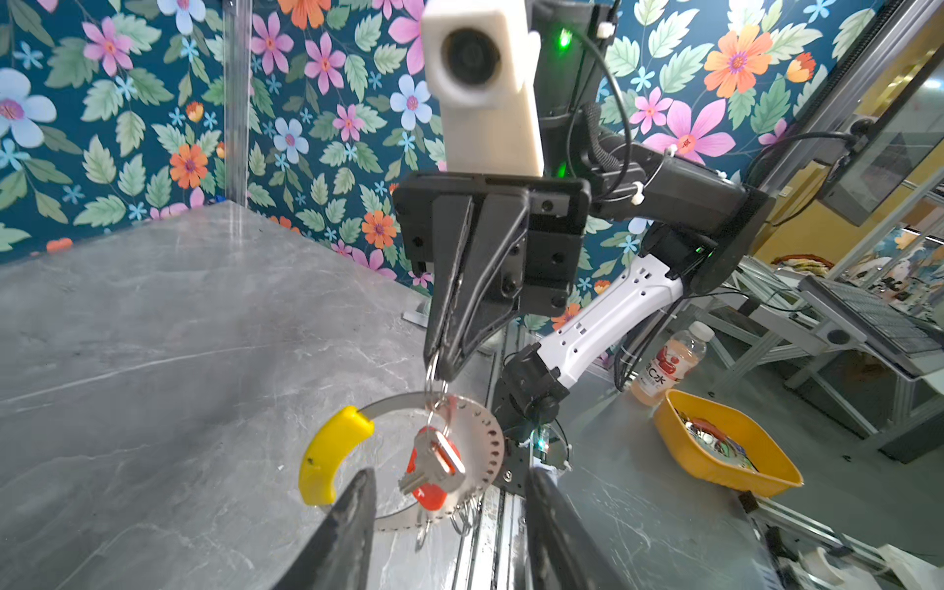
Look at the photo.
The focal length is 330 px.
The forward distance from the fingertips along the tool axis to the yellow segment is 36 mm.
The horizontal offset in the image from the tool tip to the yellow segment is 50 mm to the left.
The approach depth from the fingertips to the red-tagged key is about 18 mm.
